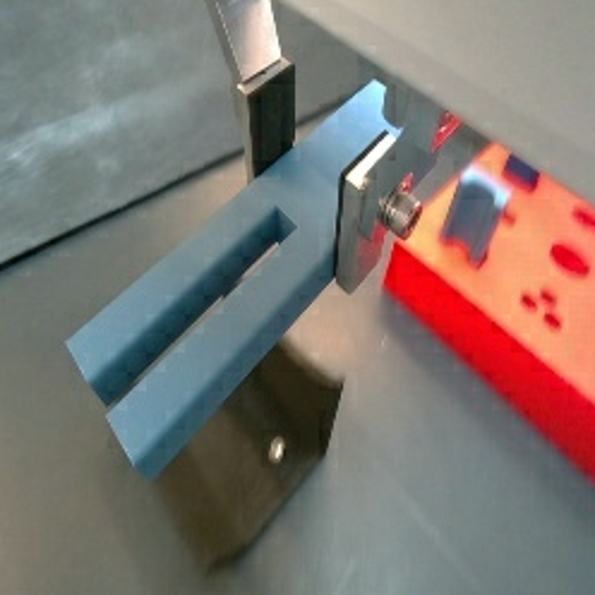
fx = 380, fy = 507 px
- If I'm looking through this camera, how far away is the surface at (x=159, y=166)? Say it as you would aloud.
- Four hundred seventeen millimetres.
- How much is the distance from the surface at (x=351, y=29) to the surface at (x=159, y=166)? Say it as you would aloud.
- Three hundred eighty-three millimetres.
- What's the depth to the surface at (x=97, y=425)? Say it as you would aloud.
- Two hundred seventy-five millimetres.
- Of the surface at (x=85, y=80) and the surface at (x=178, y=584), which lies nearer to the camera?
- The surface at (x=178, y=584).
